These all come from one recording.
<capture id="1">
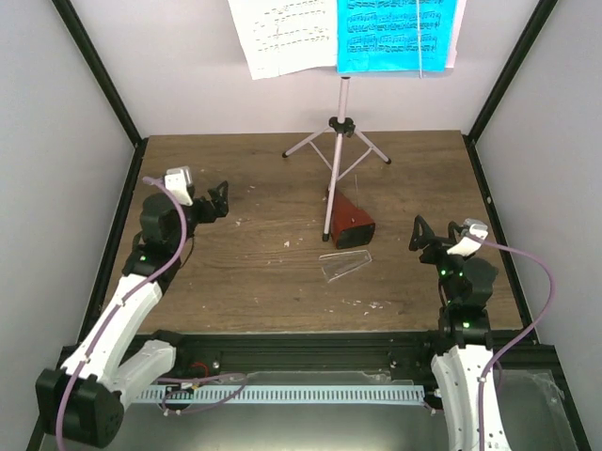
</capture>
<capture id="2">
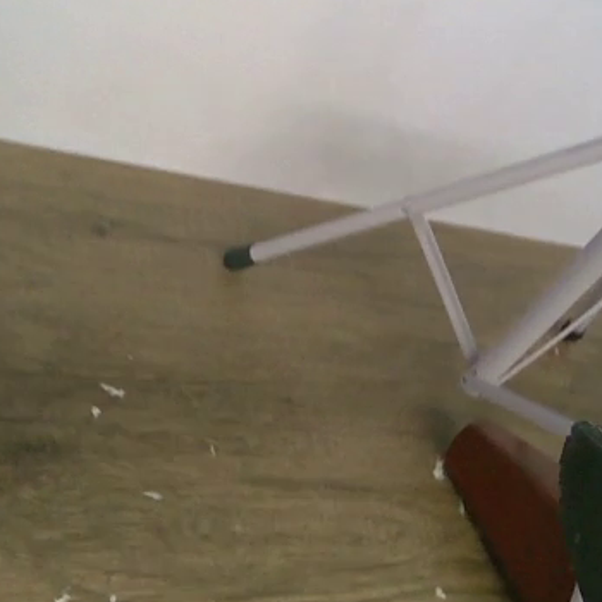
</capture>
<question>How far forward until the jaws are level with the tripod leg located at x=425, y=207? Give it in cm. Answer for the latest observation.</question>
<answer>Looks like 33.7 cm.</answer>
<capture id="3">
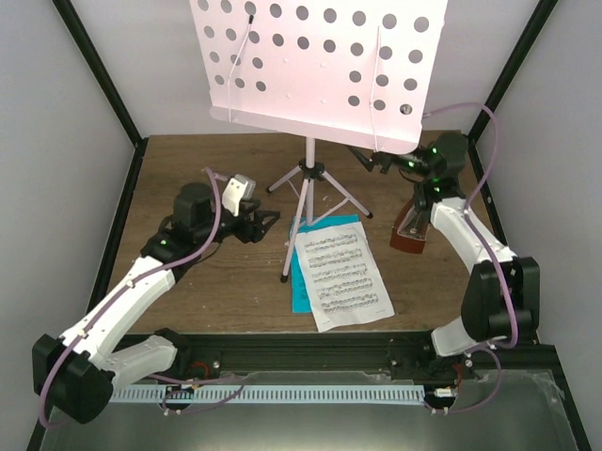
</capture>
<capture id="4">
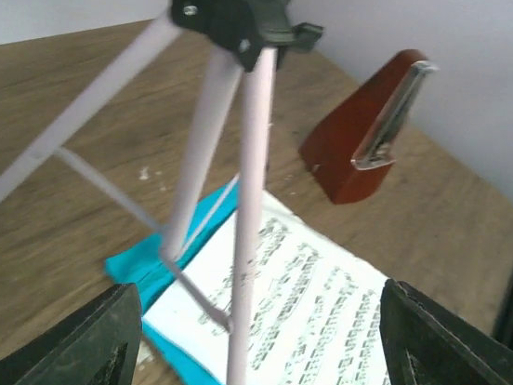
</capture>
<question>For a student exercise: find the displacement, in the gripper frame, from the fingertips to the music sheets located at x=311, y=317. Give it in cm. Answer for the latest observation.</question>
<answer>Travel 5.4 cm right, 22.3 cm down and 20.5 cm forward.</answer>
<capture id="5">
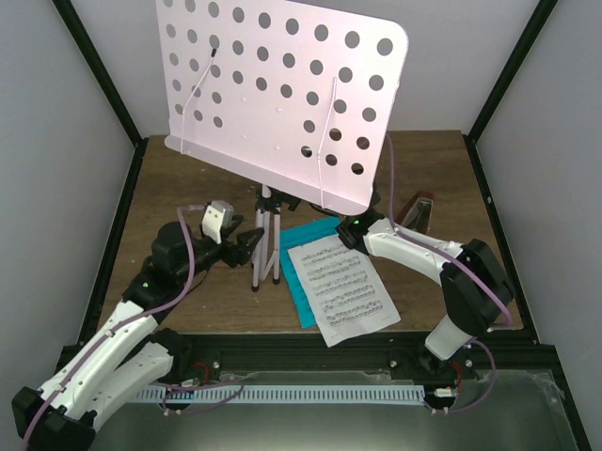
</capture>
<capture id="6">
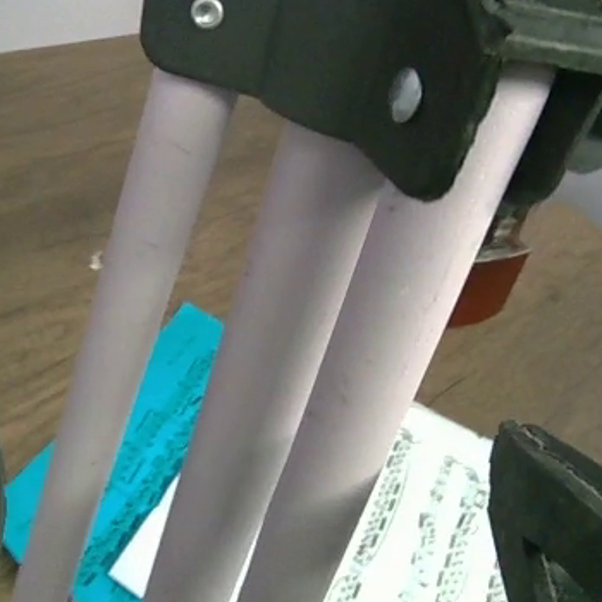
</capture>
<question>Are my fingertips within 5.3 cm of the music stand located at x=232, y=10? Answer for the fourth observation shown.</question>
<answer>no</answer>
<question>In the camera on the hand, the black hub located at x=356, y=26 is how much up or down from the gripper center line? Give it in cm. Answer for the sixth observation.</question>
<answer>Jog 5.7 cm up.</answer>
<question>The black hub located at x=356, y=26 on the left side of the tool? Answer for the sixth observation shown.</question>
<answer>no</answer>
